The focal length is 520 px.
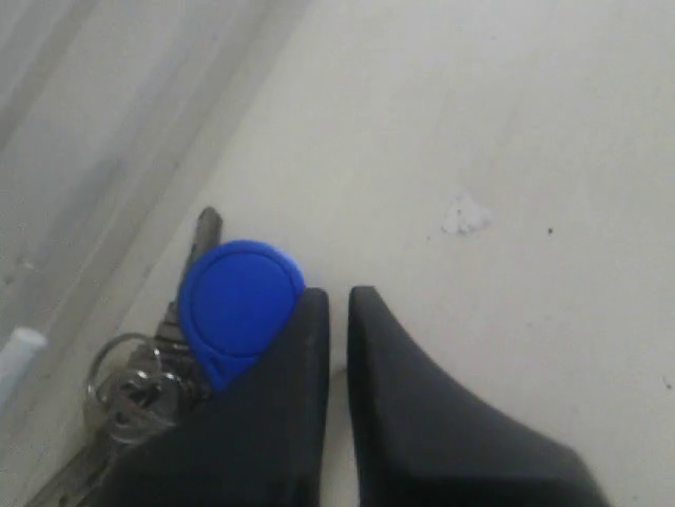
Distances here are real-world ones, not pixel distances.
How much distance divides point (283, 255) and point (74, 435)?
6.7 cm

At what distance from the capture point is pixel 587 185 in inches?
5.26

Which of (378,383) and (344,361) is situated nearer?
(378,383)

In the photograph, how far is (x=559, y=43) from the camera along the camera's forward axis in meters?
0.142

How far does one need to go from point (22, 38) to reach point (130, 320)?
0.283 ft

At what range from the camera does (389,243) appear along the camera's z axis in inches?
5.28

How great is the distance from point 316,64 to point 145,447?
11.0cm

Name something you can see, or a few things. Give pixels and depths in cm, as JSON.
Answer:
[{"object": "bright blue fob", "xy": [237, 301], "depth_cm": 12.8}, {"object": "keys", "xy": [138, 383], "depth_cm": 12.7}]

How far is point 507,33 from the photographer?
143 mm

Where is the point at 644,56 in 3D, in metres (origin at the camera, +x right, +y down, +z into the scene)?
(0.081, -0.045, 0.138)

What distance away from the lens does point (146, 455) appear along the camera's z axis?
0.200ft

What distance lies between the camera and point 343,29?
0.482 ft

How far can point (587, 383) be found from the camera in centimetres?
12.4

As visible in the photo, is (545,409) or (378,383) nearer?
(378,383)

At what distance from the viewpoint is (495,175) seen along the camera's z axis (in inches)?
5.35

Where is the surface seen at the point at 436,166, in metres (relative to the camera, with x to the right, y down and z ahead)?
(0.027, -0.017, 0.137)

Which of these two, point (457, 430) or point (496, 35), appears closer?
point (457, 430)

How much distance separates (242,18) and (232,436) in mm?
119
